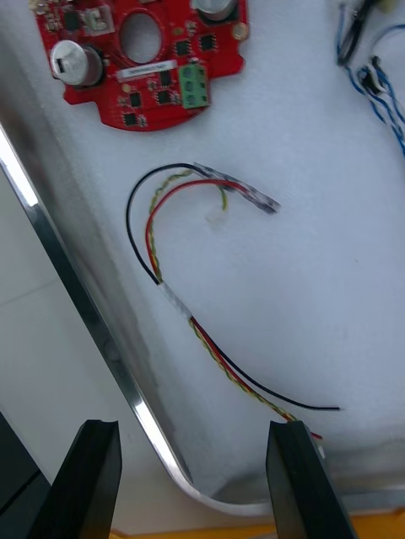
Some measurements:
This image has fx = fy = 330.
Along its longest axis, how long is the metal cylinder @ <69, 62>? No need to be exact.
0.02 metres
